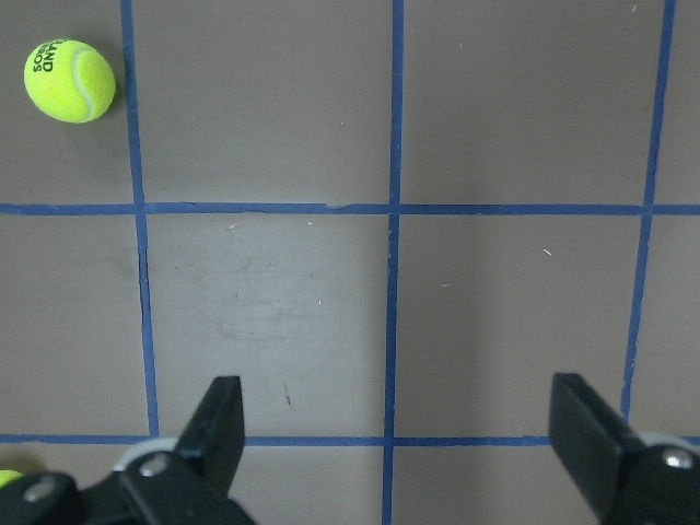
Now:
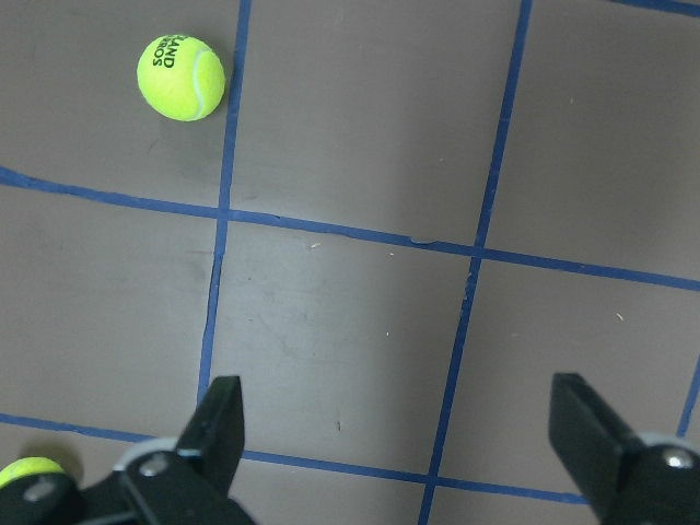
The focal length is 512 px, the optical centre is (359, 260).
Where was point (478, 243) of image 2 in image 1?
[393, 200]
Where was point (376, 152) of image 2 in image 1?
[277, 125]
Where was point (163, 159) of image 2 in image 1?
[72, 163]
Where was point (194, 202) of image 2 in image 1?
[109, 201]
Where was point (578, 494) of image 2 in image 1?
[536, 436]
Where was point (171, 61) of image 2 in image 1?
[50, 65]
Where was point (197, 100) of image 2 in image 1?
[85, 100]
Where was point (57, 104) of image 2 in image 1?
out of view
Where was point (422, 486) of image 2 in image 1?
[381, 448]
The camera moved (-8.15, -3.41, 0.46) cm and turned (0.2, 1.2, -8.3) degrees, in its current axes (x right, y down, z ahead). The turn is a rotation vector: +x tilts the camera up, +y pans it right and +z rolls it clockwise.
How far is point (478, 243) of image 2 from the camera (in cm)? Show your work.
In image 1: (393, 200)
Lens distortion: small
Without the rotation = (393, 200) rotated by (-0.2, -1.2, 8.3) degrees = (390, 207)
Parallax in x = 390 - 478 = -88 px
Pixels from centre = 390 - 359 = 31 px
Depth = (focal length * move right - pixels from centre * move ahead) / parallax = (512 * (-8.15) - 31 * 0.46) / (-88) = (-4172.8 - 14.26) / (-88) = -4187.06 / (-88) = 47.6 cm
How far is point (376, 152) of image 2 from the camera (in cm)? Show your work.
In image 1: (277, 125)
Lens distortion: small
Without the rotation = (277, 125) rotated by (-0.2, -1.2, 8.3) degrees = (286, 115)
Parallax in x = 286 - 376 = -90 px
Pixels from centre = 286 - 359 = -73 px
Depth = (focal length * move right - pixels from centre * move ahead) / parallax = (512 * (-8.15) - (-73) * 0.46) / (-90) = (-4172.8 - (-33.58)) / (-90) = -4139.22 / (-90) = 46.0 cm
